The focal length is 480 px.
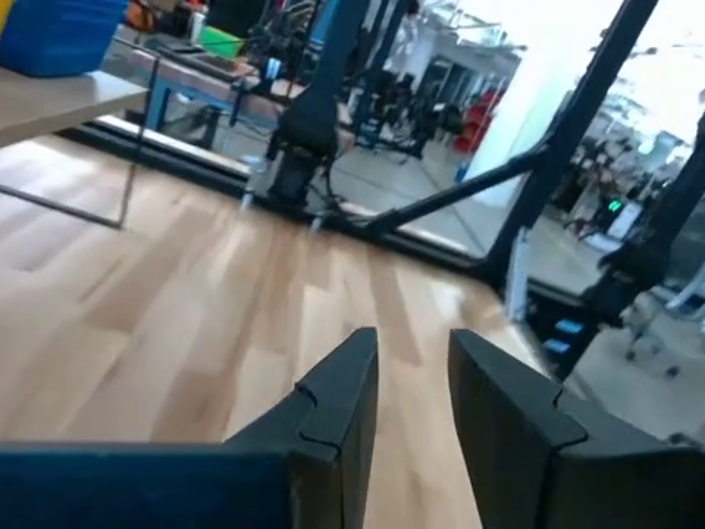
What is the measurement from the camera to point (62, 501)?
0.116 ft

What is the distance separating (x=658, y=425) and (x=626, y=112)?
275.0 cm

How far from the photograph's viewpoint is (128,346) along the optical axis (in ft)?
1.182

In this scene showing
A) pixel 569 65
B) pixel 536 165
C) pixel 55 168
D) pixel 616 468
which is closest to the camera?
pixel 616 468

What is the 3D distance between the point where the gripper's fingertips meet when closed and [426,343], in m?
0.441

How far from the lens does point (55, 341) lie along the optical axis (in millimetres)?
337

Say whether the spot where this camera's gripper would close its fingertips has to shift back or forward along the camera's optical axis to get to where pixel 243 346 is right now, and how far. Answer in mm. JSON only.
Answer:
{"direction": "forward", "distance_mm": 301}

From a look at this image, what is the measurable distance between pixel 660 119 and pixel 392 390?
15.524 ft

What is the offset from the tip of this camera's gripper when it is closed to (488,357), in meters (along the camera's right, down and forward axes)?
(0.009, -0.003, -0.022)

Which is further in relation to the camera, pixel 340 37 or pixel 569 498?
pixel 340 37

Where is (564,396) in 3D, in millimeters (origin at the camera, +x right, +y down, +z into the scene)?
(33, 20, 71)

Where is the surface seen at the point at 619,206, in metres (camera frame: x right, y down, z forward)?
(2.495, -0.543, 4.300)

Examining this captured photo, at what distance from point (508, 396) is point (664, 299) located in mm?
5048

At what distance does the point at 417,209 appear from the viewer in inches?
29.65

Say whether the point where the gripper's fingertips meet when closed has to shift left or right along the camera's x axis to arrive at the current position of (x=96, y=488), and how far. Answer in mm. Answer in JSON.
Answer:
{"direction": "left", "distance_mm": 35}

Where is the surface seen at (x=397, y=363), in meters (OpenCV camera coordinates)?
(0.046, 0.100, 0.476)

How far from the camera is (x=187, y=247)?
1.733 ft

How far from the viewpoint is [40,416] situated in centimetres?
28.3

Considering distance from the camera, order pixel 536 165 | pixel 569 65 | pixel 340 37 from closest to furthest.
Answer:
pixel 340 37 < pixel 536 165 < pixel 569 65

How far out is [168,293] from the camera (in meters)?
0.439

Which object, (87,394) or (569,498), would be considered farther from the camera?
(87,394)

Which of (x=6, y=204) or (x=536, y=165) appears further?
(x=536, y=165)

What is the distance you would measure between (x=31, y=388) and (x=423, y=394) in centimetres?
30.5

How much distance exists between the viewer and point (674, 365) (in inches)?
156.67

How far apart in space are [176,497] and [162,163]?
742mm

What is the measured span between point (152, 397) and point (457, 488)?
229 mm

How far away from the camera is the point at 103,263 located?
0.442 m
